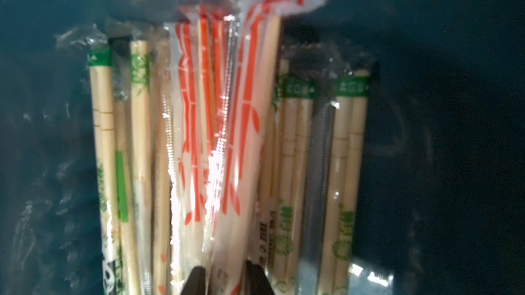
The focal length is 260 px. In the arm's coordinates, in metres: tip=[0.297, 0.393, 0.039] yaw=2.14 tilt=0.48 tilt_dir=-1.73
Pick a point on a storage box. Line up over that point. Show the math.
Storage box: at (10, 62)
Going straight down, the gripper lands at: (233, 279)
Offset right in the image ≈ -0.067 m
Offset up in the image ≈ 0.073 m
Image right, in the arm's axes = (cos(yaw), sin(yaw)) = (cos(2.14), sin(2.14)) = (-0.539, 0.842)
Image up, in the arm's axes = (-sin(yaw), cos(yaw)) = (-0.842, -0.539)
Move = offset right × image right + offset up × image up = -0.067 × (-0.539, 0.842) + 0.073 × (-0.842, -0.539) = (-0.025, -0.096) m
New position = tip + move = (0.297, 0.393) + (-0.025, -0.096) = (0.272, 0.297) m
Distance to move = √((-0.025)² + (-0.096)²) = 0.099 m
Lined up before moving (within 0.02 m)? 0.099 ≥ 0.02, so no
